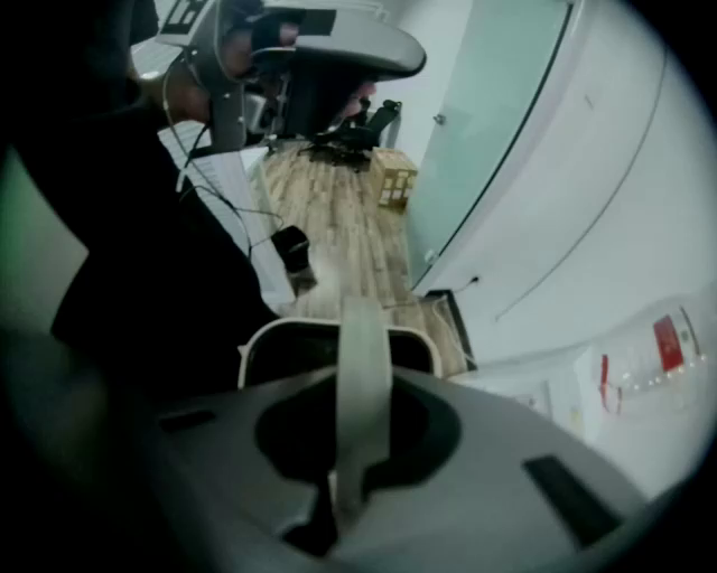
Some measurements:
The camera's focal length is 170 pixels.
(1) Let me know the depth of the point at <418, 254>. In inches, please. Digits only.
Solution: 44
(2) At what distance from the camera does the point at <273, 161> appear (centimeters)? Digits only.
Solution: 213
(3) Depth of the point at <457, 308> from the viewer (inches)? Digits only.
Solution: 42
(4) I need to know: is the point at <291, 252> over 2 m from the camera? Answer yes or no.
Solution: No.
